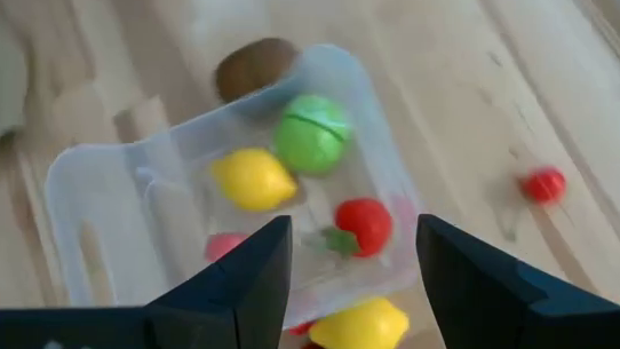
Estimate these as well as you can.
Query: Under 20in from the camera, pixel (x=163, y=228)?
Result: Yes
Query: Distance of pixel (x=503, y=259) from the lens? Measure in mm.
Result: 74
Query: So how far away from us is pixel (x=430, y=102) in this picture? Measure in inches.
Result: 11.0
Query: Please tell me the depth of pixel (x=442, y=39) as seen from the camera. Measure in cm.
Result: 28.4
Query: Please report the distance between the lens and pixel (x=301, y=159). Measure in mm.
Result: 243
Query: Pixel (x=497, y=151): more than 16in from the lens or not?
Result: No
